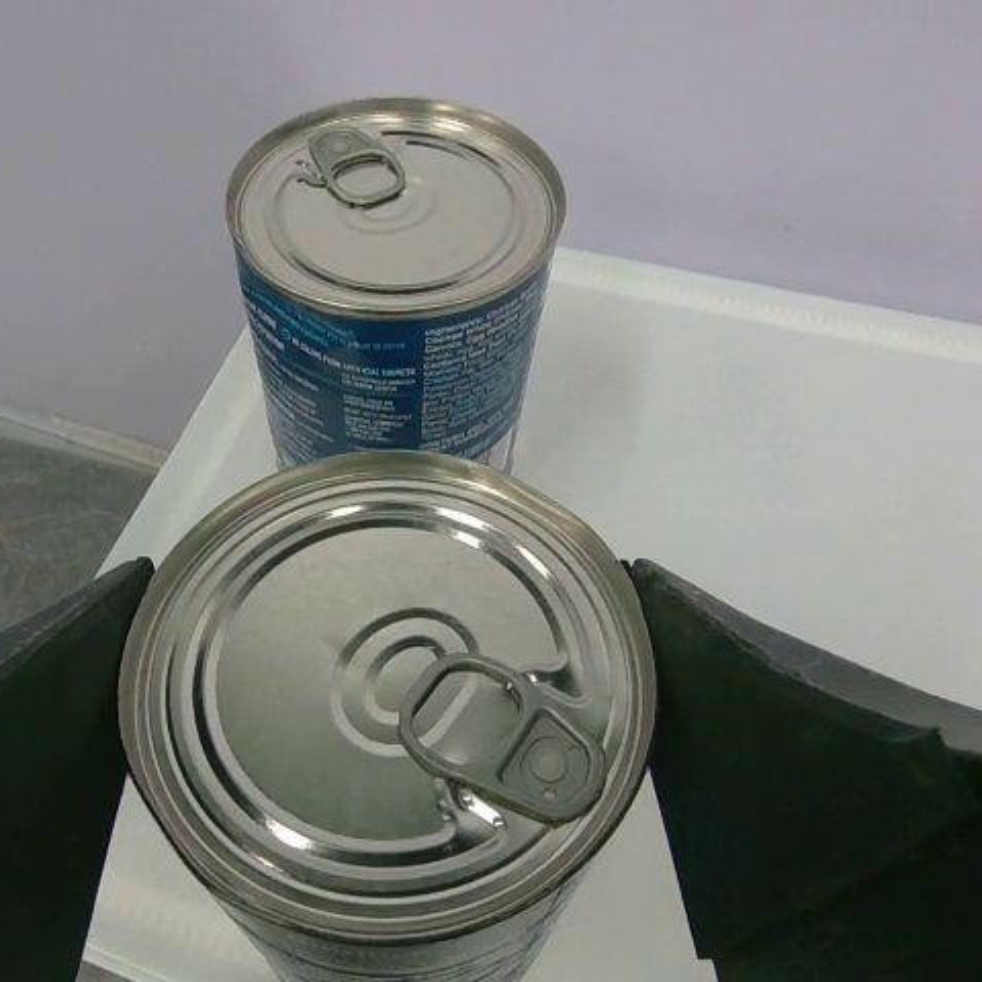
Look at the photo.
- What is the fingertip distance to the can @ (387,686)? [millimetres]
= 35
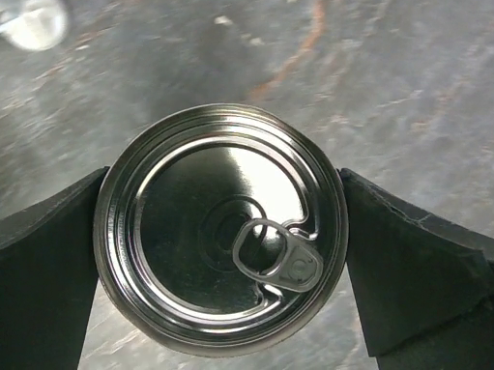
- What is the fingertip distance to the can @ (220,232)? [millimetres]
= 36
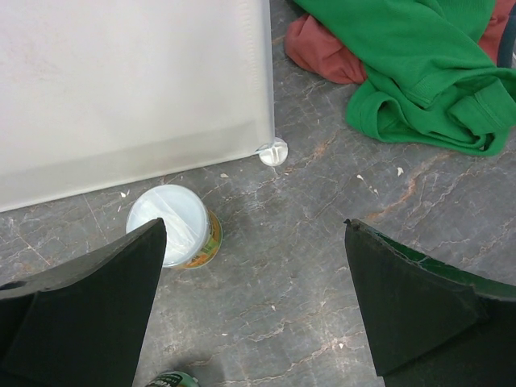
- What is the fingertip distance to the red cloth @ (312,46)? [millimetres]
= 302
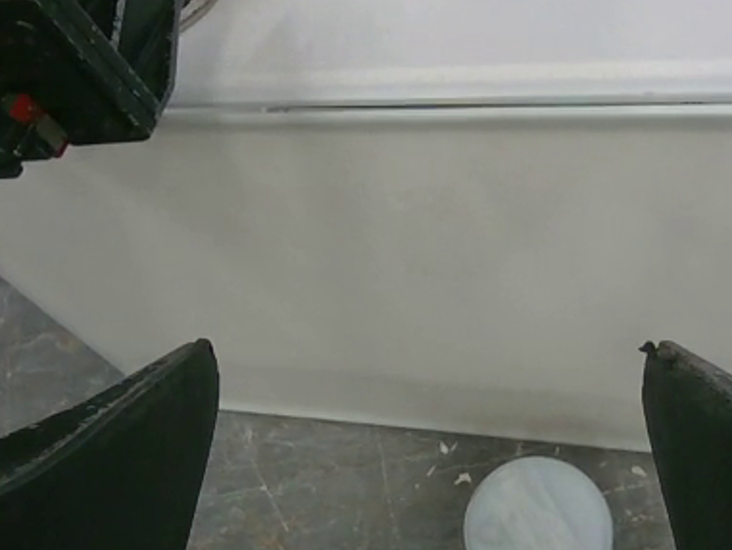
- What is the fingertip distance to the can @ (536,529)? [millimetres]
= 259
